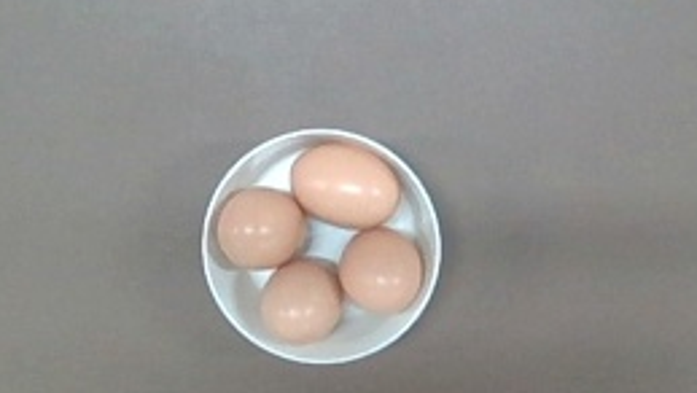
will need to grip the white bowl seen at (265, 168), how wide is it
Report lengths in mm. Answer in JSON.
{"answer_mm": 121}

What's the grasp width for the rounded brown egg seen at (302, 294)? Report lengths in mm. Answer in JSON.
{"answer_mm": 39}

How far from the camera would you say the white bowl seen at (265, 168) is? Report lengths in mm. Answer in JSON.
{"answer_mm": 544}

